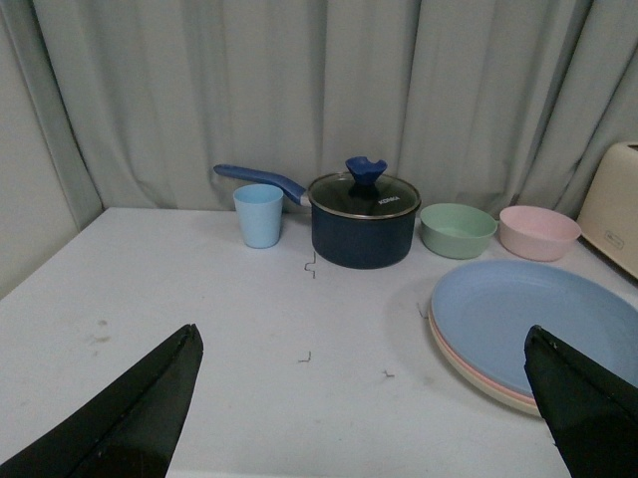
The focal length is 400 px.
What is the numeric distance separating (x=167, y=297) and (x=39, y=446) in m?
0.493

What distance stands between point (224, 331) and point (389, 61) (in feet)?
1.432

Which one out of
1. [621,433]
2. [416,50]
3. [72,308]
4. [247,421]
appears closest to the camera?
[621,433]

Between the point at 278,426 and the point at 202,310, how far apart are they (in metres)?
0.199

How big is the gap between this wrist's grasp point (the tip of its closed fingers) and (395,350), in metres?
0.368

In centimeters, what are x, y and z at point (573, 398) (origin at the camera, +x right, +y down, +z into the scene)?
(5.4, 3.3, 8.3)

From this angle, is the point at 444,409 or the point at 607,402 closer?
the point at 607,402

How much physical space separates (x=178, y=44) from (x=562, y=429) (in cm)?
63.2

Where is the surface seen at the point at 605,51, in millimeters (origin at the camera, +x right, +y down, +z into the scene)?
(402, -271, 552)

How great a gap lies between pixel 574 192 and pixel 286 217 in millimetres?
500

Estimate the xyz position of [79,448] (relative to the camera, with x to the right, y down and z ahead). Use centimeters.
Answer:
(-3.7, 3.2, 6.1)

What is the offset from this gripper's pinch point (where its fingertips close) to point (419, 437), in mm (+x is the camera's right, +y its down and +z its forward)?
(82, 152, 253)

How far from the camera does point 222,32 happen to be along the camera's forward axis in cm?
56.2

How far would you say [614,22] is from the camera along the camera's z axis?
21.04 inches

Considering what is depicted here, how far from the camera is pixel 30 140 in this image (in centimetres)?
56.8

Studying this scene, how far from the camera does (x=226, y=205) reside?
74.0cm

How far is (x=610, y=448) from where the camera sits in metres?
0.075

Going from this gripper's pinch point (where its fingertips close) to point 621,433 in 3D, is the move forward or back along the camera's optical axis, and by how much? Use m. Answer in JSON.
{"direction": "back", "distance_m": 0.029}

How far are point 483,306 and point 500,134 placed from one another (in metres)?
0.302

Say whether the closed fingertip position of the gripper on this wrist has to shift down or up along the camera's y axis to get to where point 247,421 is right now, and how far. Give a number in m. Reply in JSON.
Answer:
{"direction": "down", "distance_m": 0.142}

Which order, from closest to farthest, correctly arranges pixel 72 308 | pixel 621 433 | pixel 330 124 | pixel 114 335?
pixel 621 433 < pixel 114 335 < pixel 72 308 < pixel 330 124

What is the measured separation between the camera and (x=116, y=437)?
0.216ft

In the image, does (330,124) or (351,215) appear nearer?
(351,215)

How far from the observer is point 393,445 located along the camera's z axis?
348mm

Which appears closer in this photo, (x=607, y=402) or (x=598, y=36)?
(x=607, y=402)

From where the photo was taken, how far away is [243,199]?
24.99 inches

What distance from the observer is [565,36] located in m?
0.562
